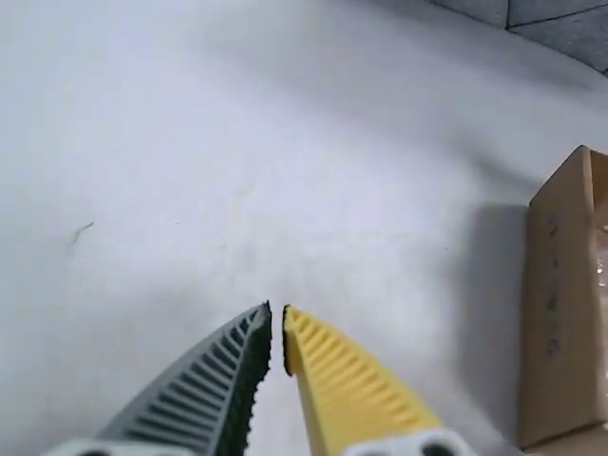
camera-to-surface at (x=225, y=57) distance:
13.5 inches.
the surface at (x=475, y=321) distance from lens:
9.2 inches.
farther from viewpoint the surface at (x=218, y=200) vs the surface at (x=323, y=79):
The surface at (x=323, y=79).
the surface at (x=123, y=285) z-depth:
8.7 inches.
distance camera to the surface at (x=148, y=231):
9.5 inches.
